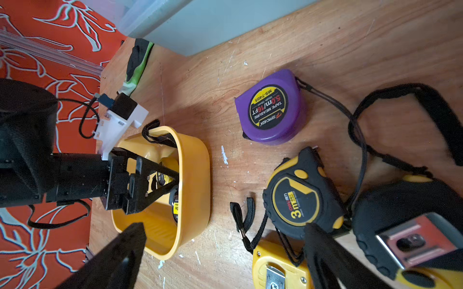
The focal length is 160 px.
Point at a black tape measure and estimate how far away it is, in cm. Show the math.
Pixel: (301, 196)
Opposite edges: (268, 215), (333, 182)
Size in the image = √((333 − 268)² + (215 − 182)²) = 73 px
Real size ≈ 6.2 cm
Distance from the camera = focal length × real size / size in the image = 160 × 6.2 / 73 = 13.6 cm
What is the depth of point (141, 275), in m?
0.363
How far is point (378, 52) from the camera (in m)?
0.140
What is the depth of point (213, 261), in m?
0.236
